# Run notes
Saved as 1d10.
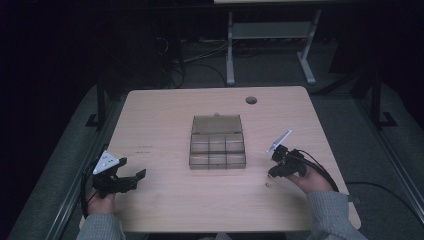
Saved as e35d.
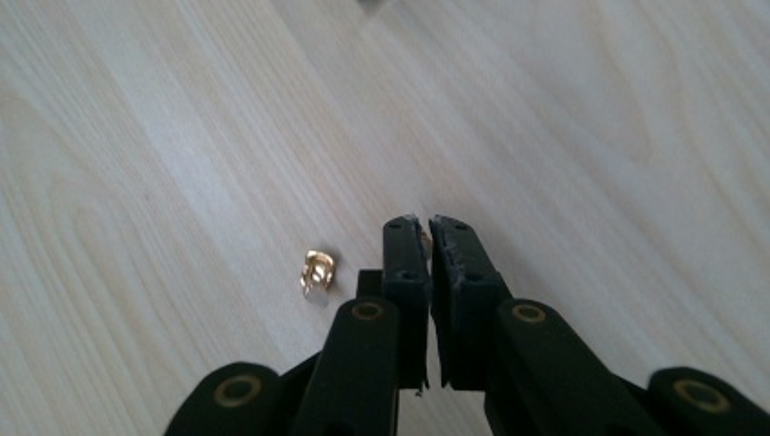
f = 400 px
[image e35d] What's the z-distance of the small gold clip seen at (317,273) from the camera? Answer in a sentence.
The distance between the camera and the small gold clip seen at (317,273) comes out to 12.4 centimeters.
